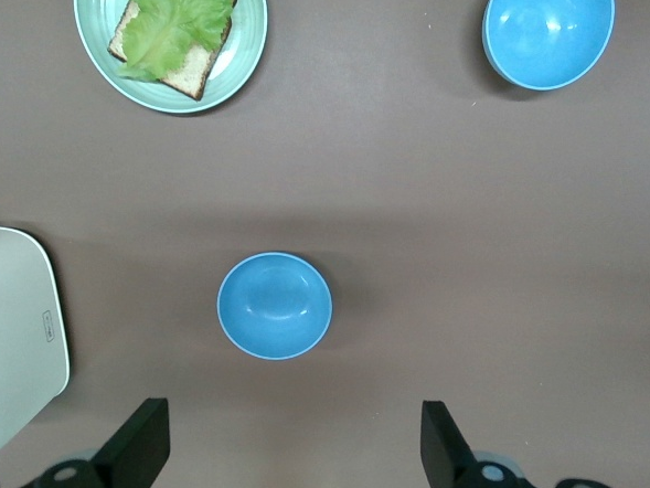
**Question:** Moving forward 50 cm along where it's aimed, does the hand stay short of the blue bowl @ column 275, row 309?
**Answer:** no

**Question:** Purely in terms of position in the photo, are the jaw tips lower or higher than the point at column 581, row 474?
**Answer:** higher

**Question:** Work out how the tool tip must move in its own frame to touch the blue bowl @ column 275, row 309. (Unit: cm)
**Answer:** 5.3 cm left, 4.9 cm down, 37.5 cm forward

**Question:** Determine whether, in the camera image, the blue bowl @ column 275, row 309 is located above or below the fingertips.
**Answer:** above

